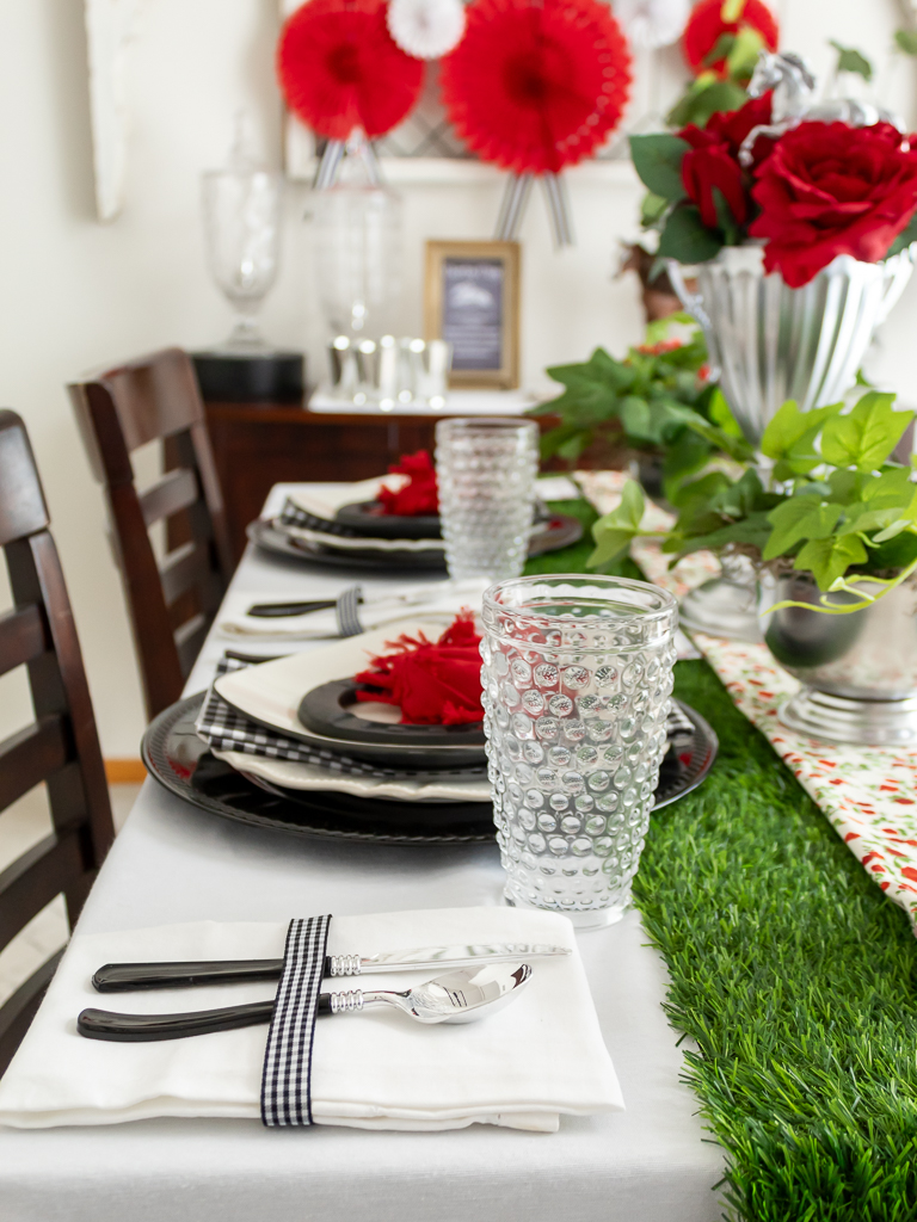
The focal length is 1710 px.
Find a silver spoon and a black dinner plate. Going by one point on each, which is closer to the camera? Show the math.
Silver spoon: pixel (414, 1004), depth ≈ 69.4 cm
Black dinner plate: pixel (361, 814), depth ≈ 86.2 cm
Depths: 69.4 < 86.2
Closer to the camera: silver spoon
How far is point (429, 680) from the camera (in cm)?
91.2
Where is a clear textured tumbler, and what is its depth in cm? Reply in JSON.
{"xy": [576, 733], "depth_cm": 76.5}
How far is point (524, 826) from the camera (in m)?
0.79
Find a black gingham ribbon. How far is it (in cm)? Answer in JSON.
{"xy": [294, 1026], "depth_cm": 68.2}
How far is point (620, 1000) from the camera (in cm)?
73.3
